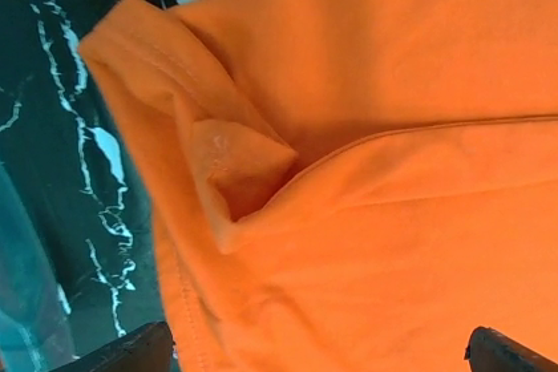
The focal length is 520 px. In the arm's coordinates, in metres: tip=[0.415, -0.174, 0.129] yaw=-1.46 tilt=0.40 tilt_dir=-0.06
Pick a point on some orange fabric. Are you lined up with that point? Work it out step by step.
Orange fabric: at (401, 146)
Where the gripper would land: (311, 218)
Error right in the picture ≈ 0.041 m
Error up in the picture ≈ 0.027 m
Picture right, in the arm's axes = (cos(yaw), sin(yaw)) = (cos(-1.46), sin(-1.46)) = (0.111, -0.994)
Picture up, in the arm's axes = (-sin(yaw), cos(yaw)) = (0.994, 0.111)
Move = error right × picture right + error up × picture up = 0.041 × (0.111, -0.994) + 0.027 × (0.994, 0.111) = (0.031, -0.038) m
New position = tip + move = (0.415, -0.174) + (0.031, -0.038) = (0.446, -0.212) m
Length of the move = √(0.031² + (-0.038)²) = 0.049 m
Lined up (within 0.02 m)? 0.049 ≥ 0.02, so no
